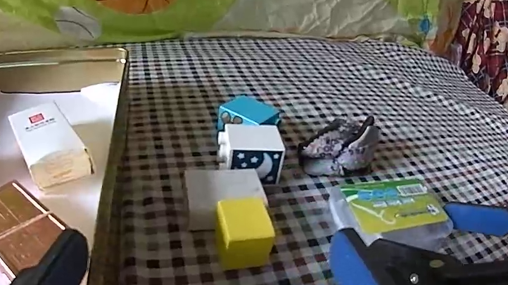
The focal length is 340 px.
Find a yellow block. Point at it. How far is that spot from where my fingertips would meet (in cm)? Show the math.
Where the fingertips would meet: pixel (207, 229), depth ≈ 13.1 cm
Yellow block: pixel (244, 228), depth ≈ 16.6 cm
Ahead = object depth − fingertip depth = 16.6 − 13.1 = 3.5 cm
Right of the fingertips ≈ 1.9 cm
Down from the fingertips ≈ 0.9 cm
Total distance = √(ahead² + right² + down²) = √(3.5² + 1.9² + 0.9²) = 4.1 cm
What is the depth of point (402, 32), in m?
0.571
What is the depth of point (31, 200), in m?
0.174
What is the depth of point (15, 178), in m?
0.213
